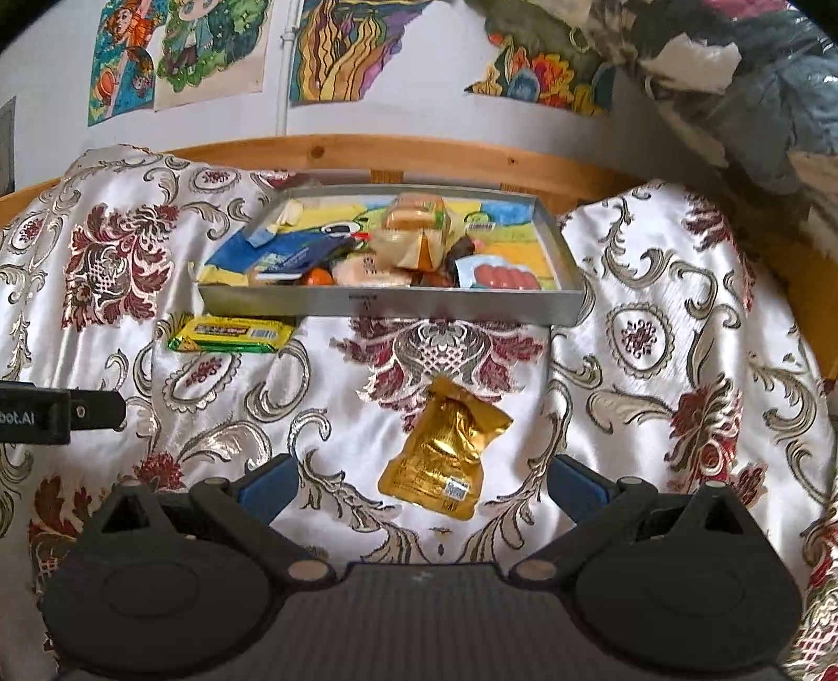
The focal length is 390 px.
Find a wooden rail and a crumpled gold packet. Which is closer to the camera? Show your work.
Wooden rail: at (419, 157), depth ≈ 49.5 cm
Crumpled gold packet: at (443, 453), depth ≈ 24.3 cm
Depths: 24.3 < 49.5
Closer: crumpled gold packet
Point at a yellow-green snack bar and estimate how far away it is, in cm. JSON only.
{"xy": [230, 332], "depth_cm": 31.0}
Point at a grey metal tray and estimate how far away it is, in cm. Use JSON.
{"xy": [388, 305], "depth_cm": 31.5}
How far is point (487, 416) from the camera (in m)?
0.263
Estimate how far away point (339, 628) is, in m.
0.043
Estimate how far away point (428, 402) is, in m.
0.283
